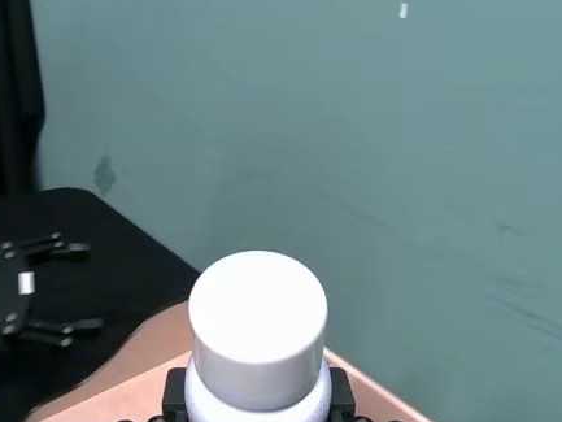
Which one is deeper in the image, the spot at (404, 236) or the bottle @ (256, 344)?
(A) the bottle @ (256, 344)
(B) the spot at (404, 236)
-> B
Is it the case that the spot at (379, 348) lies farther from the camera than the spot at (522, 75)?
(A) No
(B) Yes
-> B
please estimate depth for the spot at (288, 275)
(A) 13.3cm
(B) 8.5cm
-> A
depth of the spot at (432, 43)
(A) 88.7cm
(B) 186.2cm
(C) 42.2cm
-> C
what's the real distance the spot at (432, 43) to the bottle @ (256, 344)
(A) 36.7cm
(B) 130.8cm
(C) 69.3cm
(D) 19.5cm
-> A
How much is the distance from the spot at (290, 211) to the spot at (522, 75)?
(A) 26.2cm
(B) 17.3cm
-> A
Can you tell how far the spot at (290, 74) is from the camera?
(A) 98.1cm
(B) 15.1cm
(C) 28.2cm
(D) 52.6cm
-> D
Give me the direct distance from the spot at (290, 74) to the spot at (404, 236).
(A) 69.5cm
(B) 19.8cm
(C) 45.8cm
(D) 30.1cm
-> B
